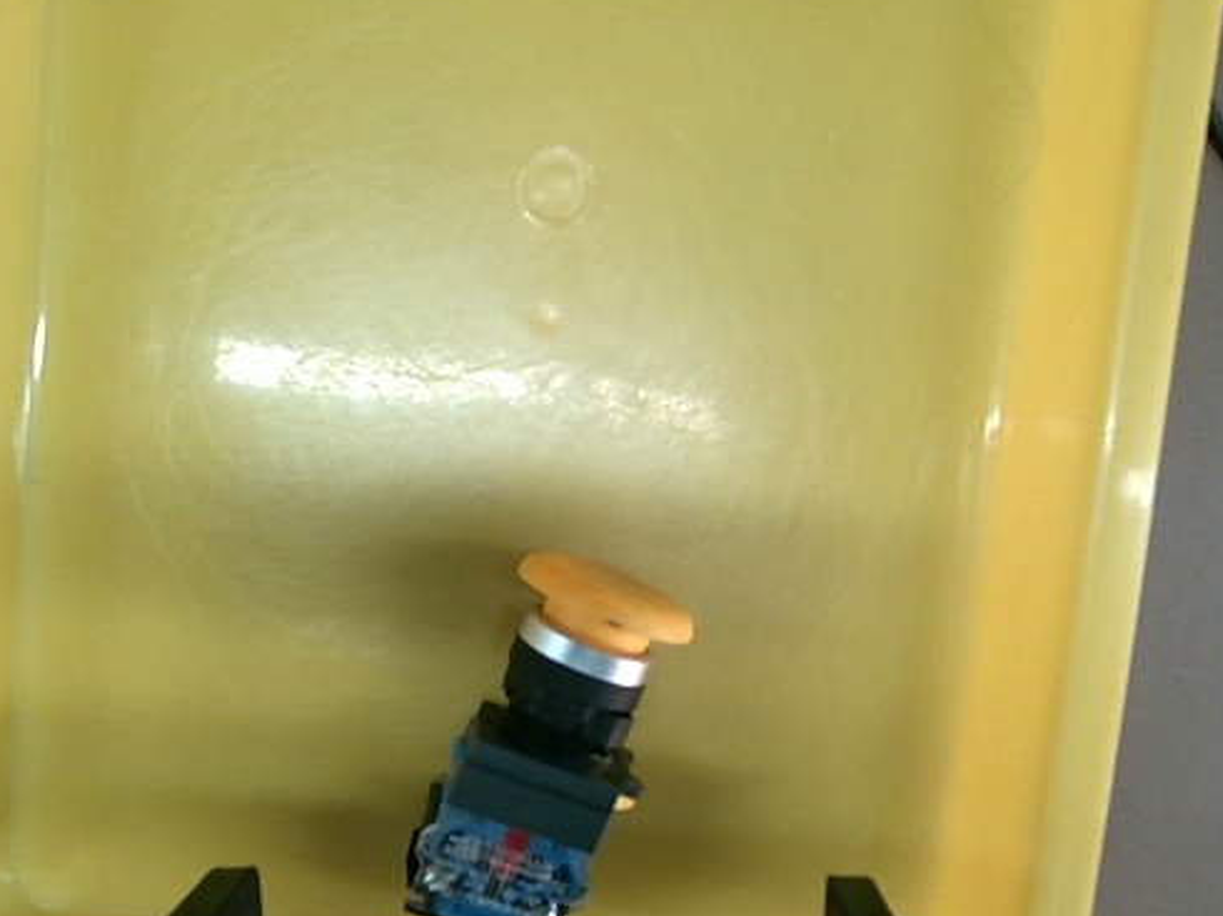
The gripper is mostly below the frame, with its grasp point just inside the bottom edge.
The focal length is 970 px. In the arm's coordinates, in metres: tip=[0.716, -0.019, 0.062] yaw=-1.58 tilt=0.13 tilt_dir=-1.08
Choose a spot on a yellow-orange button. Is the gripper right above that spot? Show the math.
Yellow-orange button: pixel (545, 745)
Going straight down, the gripper lands at: (541, 832)
Error right in the picture ~ 0.001 m
Error up in the picture ~ 0.018 m
Picture right, in the arm's axes = (cos(yaw), sin(yaw)) = (cos(-1.58), sin(-1.58)) = (-0.009, -1.000)
Picture up, in the arm's axes = (-sin(yaw), cos(yaw)) = (1.000, -0.009)
Move = error right * picture right + error up * picture up = 0.001 * (-0.009, -1.000) + 0.018 * (1.000, -0.009) = (0.018, -0.001) m
Goal = tip + move = (0.716, -0.019) + (0.018, -0.001) = (0.734, -0.020) m
Length of the move = sqrt(0.018**2 + (-0.001)**2) = 0.018 m
Lined up (within 0.02 m)? 0.018 < 0.02, so yes
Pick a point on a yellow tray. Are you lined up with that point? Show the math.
Yellow tray: pixel (313, 245)
Going straight down, the gripper lands at: (541, 832)
Error right in the picture ~ -0.046 m
Error up in the picture ~ 0.125 m
Picture right, in the arm's axes = (cos(yaw), sin(yaw)) = (cos(-1.58), sin(-1.58)) = (-0.009, -1.000)
Picture up, in the arm's axes = (-sin(yaw), cos(yaw)) = (1.000, -0.009)
Move = error right * picture right + error up * picture up = -0.046 * (-0.009, -1.000) + 0.125 * (1.000, -0.009) = (0.125, 0.045) m
Goal = tip + move = (0.716, -0.019) + (0.125, 0.045) = (0.841, 0.026) m
Length of the move = sqrt(0.125**2 + 0.045**2) = 0.133 m
Lined up (within 0.02 m)? 0.133 >= 0.02, so no
